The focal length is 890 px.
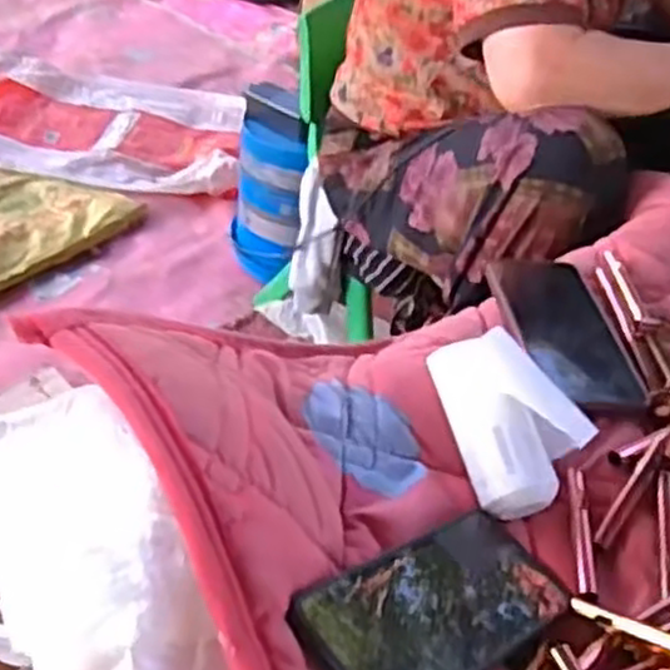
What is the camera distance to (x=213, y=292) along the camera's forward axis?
4.925ft

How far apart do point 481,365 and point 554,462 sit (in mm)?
78

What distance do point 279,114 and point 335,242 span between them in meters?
0.31

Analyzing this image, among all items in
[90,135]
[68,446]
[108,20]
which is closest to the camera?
[68,446]

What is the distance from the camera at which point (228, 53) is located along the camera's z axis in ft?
7.43

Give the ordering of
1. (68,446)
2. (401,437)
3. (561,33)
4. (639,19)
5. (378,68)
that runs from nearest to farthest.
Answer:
(68,446) → (401,437) → (561,33) → (378,68) → (639,19)

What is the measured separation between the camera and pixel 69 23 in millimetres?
2330

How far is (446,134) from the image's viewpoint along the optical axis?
963mm

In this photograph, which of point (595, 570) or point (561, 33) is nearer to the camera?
point (595, 570)

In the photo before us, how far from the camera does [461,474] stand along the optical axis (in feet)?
1.78

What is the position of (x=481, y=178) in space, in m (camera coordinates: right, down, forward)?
(0.143, -0.154, 0.882)

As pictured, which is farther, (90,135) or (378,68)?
(90,135)

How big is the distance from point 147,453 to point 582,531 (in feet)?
0.86

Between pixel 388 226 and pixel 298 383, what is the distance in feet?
1.75

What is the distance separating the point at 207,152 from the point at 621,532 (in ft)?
4.66

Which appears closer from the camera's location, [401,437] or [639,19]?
[401,437]

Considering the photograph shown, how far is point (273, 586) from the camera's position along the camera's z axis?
41.3 cm

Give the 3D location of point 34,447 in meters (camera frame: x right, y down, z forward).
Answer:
(-0.152, 0.057, 0.440)

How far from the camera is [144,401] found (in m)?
0.43

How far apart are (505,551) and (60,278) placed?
114.4 centimetres

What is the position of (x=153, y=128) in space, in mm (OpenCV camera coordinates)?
(-391, -445, 1884)

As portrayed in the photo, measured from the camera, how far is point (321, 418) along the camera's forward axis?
1.783 feet

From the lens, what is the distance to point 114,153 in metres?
1.79
